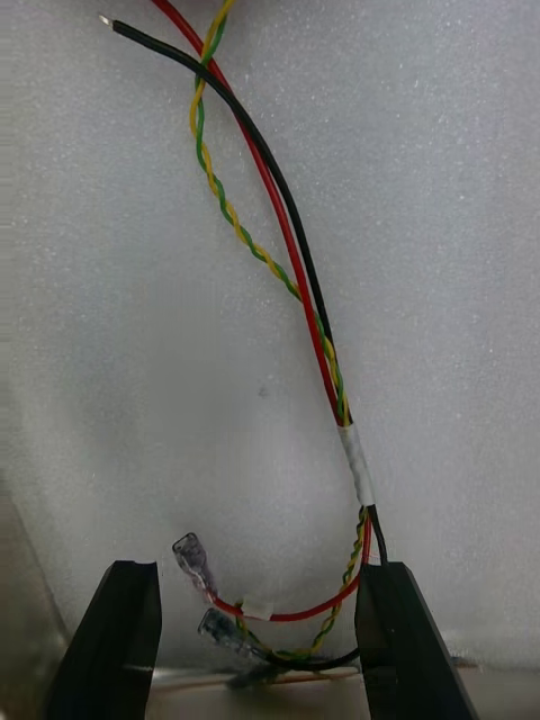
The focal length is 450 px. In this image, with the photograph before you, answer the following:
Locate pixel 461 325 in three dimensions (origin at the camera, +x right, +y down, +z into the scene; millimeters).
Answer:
(49, -8, 108)

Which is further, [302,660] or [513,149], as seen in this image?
[302,660]

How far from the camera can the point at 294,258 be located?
0.327 feet

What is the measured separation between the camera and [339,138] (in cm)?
9.2

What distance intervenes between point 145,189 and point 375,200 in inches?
1.97

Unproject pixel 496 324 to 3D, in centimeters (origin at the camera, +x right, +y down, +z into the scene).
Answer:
(5.7, -0.9, 10.7)

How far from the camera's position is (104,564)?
0.136 meters

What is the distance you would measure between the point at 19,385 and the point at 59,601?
0.251ft

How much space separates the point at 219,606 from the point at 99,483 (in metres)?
0.055

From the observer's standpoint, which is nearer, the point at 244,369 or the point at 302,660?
the point at 244,369

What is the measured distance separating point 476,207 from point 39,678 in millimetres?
181

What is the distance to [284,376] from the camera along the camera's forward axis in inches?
4.44

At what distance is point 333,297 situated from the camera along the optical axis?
10.5 centimetres

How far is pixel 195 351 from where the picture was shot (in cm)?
11.0

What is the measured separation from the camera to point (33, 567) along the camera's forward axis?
134 millimetres

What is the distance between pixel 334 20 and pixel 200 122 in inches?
1.25

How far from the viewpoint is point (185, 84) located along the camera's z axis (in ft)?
0.290

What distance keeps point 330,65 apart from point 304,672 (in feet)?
0.571

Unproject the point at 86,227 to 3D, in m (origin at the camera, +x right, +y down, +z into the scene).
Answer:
(-0.039, -0.029, 0.099)

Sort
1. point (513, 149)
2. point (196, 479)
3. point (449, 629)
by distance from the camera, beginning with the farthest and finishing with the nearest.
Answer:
point (449, 629) > point (196, 479) > point (513, 149)

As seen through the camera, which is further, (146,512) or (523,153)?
(146,512)

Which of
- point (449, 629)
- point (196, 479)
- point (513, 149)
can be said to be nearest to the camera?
point (513, 149)

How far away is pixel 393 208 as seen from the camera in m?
0.097
